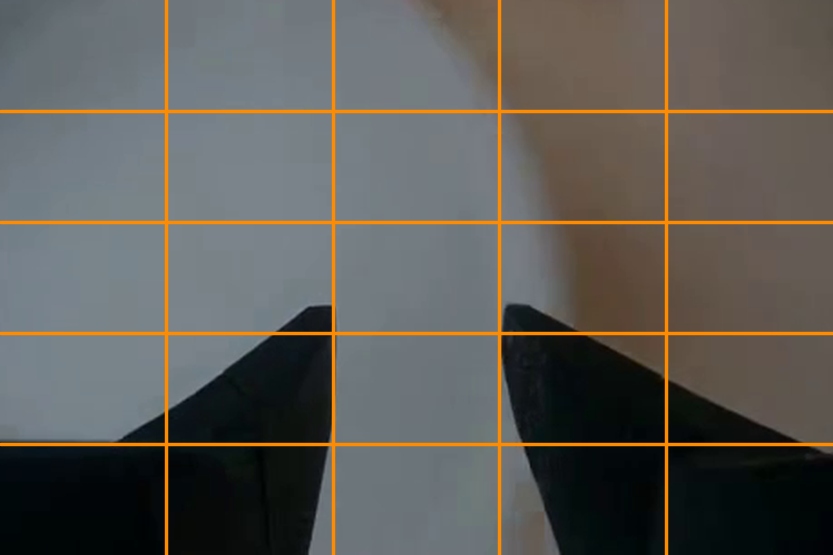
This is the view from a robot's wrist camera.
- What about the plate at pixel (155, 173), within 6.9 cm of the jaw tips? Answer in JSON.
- {"estimate": false}
